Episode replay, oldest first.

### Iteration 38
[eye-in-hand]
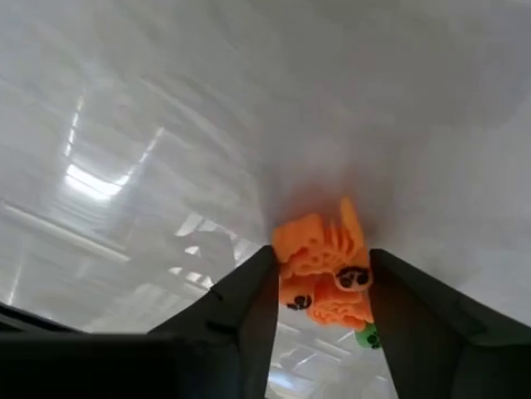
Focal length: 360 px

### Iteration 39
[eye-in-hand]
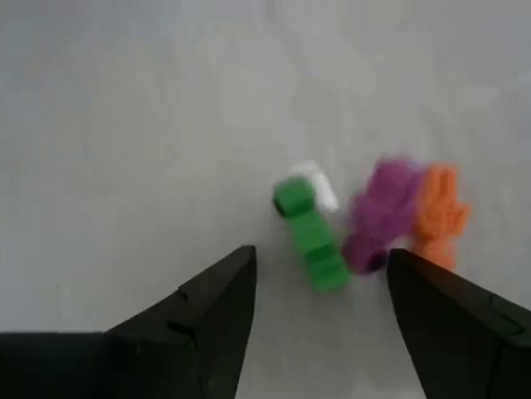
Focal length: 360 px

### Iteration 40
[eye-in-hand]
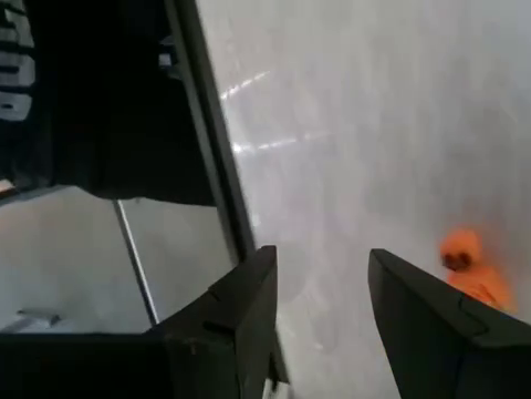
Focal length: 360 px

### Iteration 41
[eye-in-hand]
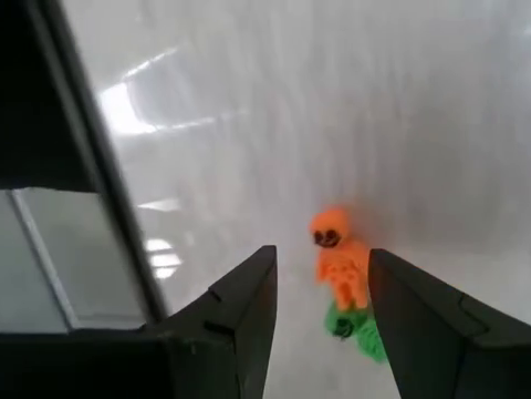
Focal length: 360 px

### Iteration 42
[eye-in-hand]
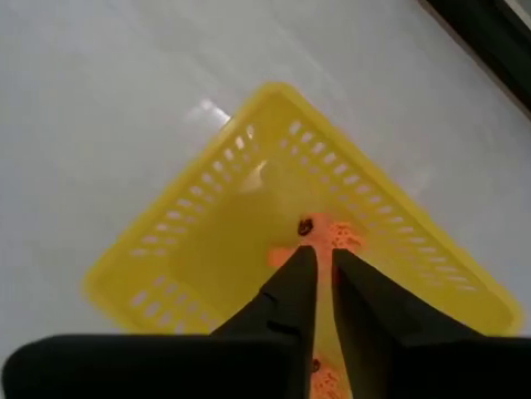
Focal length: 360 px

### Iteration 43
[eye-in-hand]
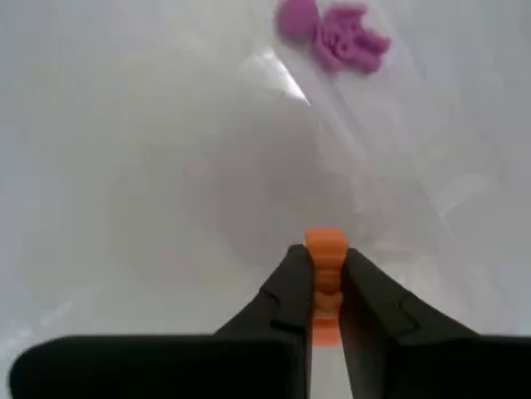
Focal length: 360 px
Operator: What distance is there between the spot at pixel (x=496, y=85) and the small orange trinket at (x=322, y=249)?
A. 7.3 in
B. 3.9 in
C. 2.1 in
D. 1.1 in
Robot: B.
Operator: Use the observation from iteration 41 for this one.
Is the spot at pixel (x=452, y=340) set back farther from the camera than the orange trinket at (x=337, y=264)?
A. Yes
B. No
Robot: B.
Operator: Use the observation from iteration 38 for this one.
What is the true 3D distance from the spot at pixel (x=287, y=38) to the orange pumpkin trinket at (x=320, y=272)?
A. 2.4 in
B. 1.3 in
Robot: A.
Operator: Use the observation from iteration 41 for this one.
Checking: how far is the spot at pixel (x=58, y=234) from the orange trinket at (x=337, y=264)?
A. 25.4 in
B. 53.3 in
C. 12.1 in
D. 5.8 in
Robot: B.
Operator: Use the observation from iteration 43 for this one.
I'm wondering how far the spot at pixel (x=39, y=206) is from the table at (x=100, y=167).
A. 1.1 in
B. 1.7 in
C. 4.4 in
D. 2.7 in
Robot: A.
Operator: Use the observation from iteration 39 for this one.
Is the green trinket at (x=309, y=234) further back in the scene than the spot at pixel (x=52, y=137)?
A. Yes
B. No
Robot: B.
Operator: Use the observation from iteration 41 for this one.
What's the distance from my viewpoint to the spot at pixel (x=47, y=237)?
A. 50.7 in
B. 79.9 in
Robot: A.
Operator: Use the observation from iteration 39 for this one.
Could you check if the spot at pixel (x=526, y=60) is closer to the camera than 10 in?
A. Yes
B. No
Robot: A.
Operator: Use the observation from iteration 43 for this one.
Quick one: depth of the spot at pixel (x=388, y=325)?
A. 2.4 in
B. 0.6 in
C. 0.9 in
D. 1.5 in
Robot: A.
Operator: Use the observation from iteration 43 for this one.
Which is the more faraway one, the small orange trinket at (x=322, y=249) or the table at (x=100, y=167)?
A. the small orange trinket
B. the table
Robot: B.
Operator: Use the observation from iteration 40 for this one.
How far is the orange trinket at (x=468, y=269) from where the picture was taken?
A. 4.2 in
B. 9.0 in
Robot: A.
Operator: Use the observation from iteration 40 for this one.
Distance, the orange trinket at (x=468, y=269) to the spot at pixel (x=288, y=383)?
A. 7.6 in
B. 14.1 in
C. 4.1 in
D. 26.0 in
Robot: C.
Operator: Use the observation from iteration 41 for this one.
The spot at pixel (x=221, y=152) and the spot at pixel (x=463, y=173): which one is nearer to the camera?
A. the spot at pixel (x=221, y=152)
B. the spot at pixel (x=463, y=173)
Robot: B.
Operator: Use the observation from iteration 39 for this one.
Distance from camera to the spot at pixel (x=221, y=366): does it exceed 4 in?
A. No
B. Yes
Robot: A.
